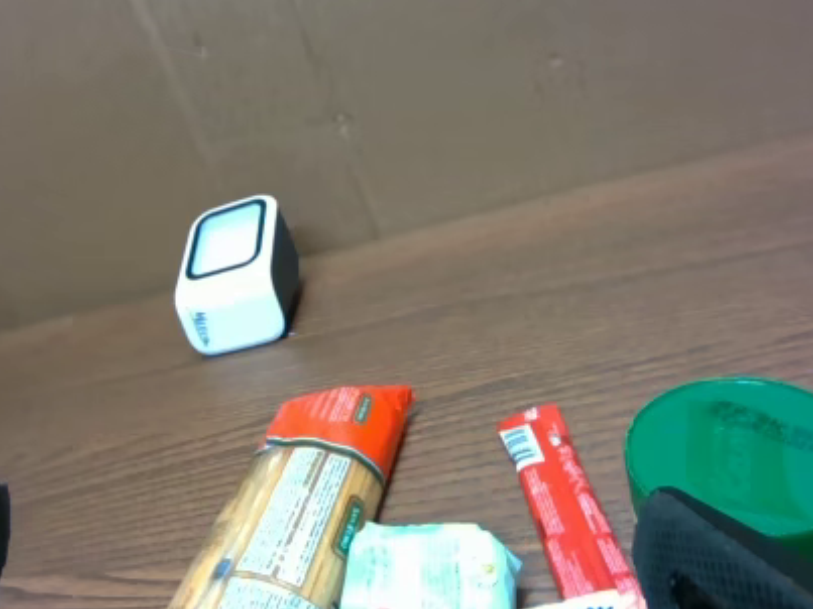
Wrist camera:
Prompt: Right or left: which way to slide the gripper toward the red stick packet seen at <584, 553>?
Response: My answer: right.

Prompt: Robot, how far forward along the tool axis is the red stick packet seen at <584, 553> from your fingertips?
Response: Approx. 4.9 in.

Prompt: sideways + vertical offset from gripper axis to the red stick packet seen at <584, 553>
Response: Move the gripper 4.1 in to the right and 5.6 in down.

